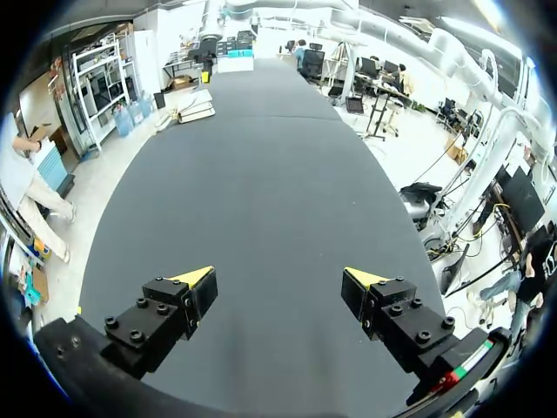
- Which is the far one, the spot at [364, 159] or the bag at [196, 111]?
A. the spot at [364, 159] B. the bag at [196, 111]
- B. the bag at [196, 111]
- Camera distance of the spot at [258, 286]?
A. 14.3 centimeters B. 23.7 centimeters
- B. 23.7 centimeters
- Report the depth value at the spot at [332, 76].
A. 383.1 centimeters B. 133.7 centimeters C. 226.3 centimeters
- A. 383.1 centimeters
- For this image, is the camera closer to the spot at [230, 73] or not, when compared with the spot at [181, 119]?
A. Yes B. No
- B. No
- What's the 3D distance the bag at [196, 111] to the spot at [307, 290]?
A. 29.1 centimeters B. 63.0 centimeters C. 92.8 centimeters D. 42.8 centimeters
- B. 63.0 centimeters
- What's the distance between the spot at [258, 286] and the spot at [330, 331]?
A. 11.9 centimeters B. 16.8 centimeters
- A. 11.9 centimeters
- I want to know how far the spot at [330, 331] is from the camera.
A. 19.9 centimeters B. 9.9 centimeters C. 28.2 centimeters D. 14.0 centimeters
- A. 19.9 centimeters
- Give an estimate of the distance between the spot at [332, 76] and the spot at [230, 73].
A. 400.4 centimeters B. 639.8 centimeters
- A. 400.4 centimeters
